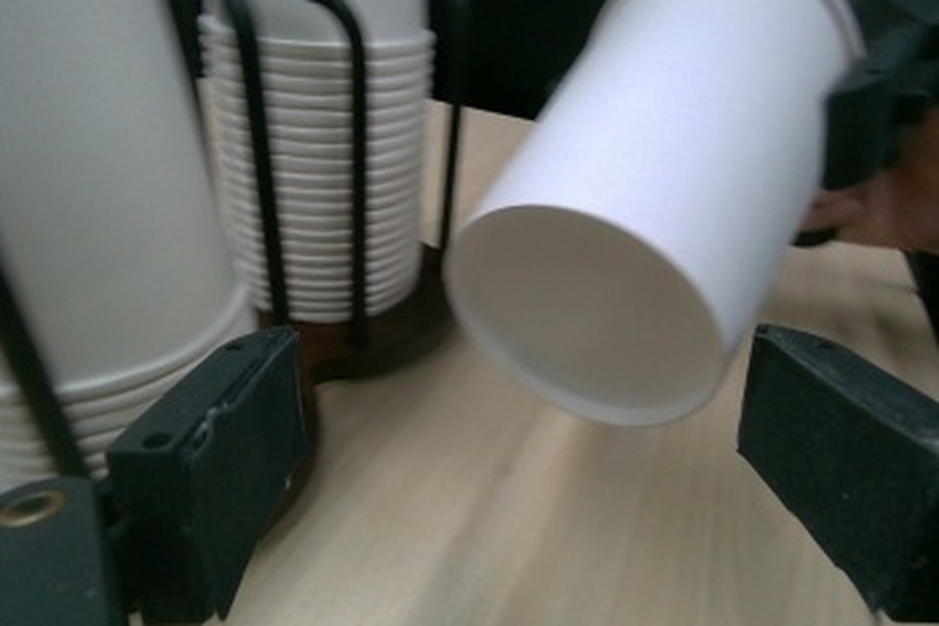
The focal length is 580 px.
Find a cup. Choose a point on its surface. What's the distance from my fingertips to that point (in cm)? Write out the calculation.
Where the fingertips would meet: pixel (516, 360), depth ~ 11.4 cm
Cup: pixel (616, 250), depth ~ 9.1 cm
Ahead = object depth - fingertip depth = 9.1 - 11.4 = -2.3 cm
Right of the fingertips ~ 1.4 cm
Down from the fingertips ~ -1.9 cm
Distance = sqrt(ahead**2 + right**2 + down**2) = sqrt((-2.3)**2 + 1.4**2 + (-1.9)**2) = 3.3 cm
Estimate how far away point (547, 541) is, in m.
0.17
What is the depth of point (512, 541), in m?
0.17
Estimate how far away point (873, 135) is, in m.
0.12
